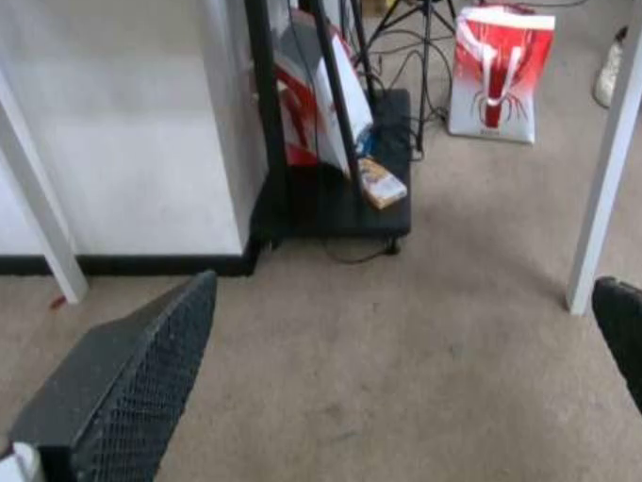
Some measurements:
Tell me which of point 213,61 and point 252,232 sits nearer to the lens. point 213,61
Guess how far point 461,432 is from the lens. (in millimeters) Just the number. 814
What depth would a depth sensor at the camera report for point 62,414? (in millimeters) Just the number. 73
Calculate the distance from point 517,323 to point 62,414. (in millimeters) Just the number. 1024
Measured from the camera, is point 517,323 farther than point 238,8? True or false? False
Estimate the camera's range to point 300,106. (in millimeters) Just the number. 1186
What's the 3D distance point 238,8 to point 213,61? (in millimeters) Just the number. 186
I'd like to know the distance between point 461,432 and point 252,232. (in millimeters) Just the number. 643
